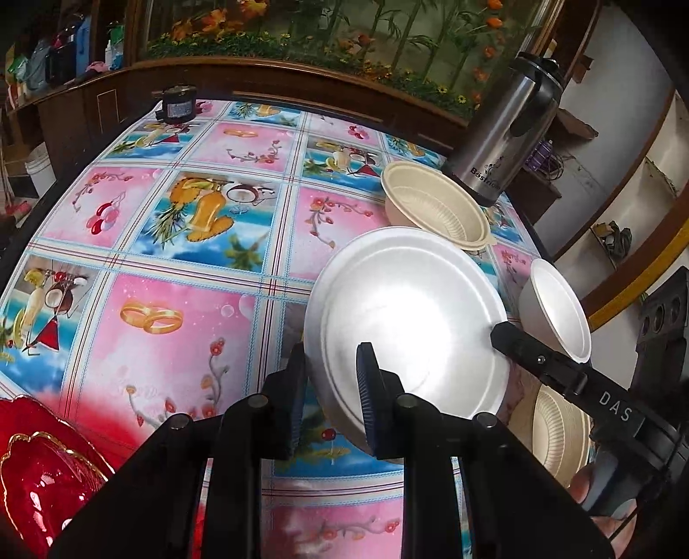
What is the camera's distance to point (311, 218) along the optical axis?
0.264 meters

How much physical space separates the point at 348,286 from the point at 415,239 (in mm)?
51

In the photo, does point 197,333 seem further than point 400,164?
No

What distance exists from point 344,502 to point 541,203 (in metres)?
1.738

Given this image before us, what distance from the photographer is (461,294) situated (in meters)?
0.163

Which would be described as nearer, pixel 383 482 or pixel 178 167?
pixel 383 482

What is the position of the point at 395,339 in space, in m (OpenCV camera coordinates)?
(0.041, 0.036, 0.160)

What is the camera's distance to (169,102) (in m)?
0.285

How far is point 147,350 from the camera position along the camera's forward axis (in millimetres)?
149

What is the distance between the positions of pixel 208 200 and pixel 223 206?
20 mm

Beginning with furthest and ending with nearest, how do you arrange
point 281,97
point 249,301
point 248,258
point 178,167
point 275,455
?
1. point 281,97
2. point 178,167
3. point 248,258
4. point 249,301
5. point 275,455

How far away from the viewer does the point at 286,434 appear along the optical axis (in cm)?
6.8

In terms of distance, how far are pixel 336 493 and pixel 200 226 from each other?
24.2cm

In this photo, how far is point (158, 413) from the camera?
0.129 m

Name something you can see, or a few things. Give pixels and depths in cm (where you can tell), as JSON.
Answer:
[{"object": "cream ribbed bowl", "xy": [435, 207], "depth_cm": 33.9}, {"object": "table", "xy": [172, 280], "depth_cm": 18.3}, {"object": "small black box", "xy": [177, 105], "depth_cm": 29.3}, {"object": "red glass dish", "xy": [39, 469]}, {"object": "white foam bowl", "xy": [556, 310], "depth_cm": 27.8}, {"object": "steel thermos", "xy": [504, 133], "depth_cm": 31.3}]

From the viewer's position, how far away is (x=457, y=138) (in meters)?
1.056

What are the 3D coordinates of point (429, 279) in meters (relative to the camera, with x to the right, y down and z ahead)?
(0.065, -0.002, 0.166)

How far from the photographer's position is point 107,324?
0.478 ft
